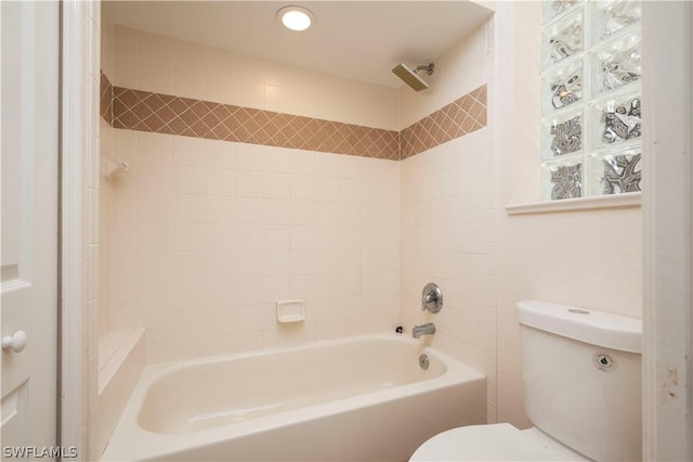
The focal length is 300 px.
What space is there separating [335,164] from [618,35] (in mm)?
1370

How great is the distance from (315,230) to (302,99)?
813mm

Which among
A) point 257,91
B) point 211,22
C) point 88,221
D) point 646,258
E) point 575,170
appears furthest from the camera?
point 257,91

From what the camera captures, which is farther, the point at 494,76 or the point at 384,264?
the point at 384,264

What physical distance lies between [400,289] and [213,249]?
1.22 m

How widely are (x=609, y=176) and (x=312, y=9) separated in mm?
1399

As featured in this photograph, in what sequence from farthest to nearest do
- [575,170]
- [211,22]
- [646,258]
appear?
1. [211,22]
2. [575,170]
3. [646,258]

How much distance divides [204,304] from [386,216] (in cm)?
123

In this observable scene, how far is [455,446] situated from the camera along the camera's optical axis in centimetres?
90

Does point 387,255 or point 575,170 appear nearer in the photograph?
point 575,170

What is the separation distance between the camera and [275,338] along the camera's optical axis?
1.74 m

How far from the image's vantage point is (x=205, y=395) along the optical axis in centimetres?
152

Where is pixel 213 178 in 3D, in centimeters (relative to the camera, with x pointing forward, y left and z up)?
(162, 73, 29)

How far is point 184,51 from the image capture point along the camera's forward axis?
1.59 metres

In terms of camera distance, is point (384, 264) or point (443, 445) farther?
point (384, 264)

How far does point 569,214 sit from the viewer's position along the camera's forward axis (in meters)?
1.09

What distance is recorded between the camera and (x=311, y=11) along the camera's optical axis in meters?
1.35

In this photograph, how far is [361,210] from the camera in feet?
6.42

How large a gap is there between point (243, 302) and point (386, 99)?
162 centimetres

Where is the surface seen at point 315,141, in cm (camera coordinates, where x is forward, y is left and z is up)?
(184, 19, 56)

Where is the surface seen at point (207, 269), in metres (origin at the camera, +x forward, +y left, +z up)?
(1.61, 0.76, -0.21)

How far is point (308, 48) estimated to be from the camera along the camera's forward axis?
163 centimetres

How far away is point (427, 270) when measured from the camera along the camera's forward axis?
179 centimetres
